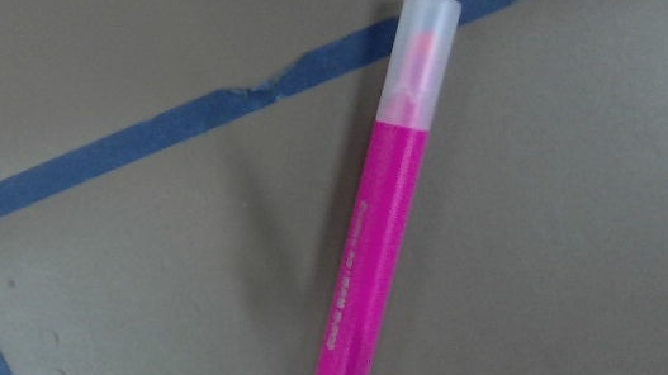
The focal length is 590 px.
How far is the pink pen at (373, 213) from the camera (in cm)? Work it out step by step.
Actual size ≈ 1.6 cm
Edges: (353, 208), (406, 222)
Size in the image = sqrt((406 - 353)^2 + (222 - 208)^2) = 55 px
Distance = focal length * actual size / size in the image = 590 * 1.6 / 55 = 17.2 cm
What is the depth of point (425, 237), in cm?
18.7
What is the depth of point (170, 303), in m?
0.190
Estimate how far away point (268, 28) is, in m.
0.174
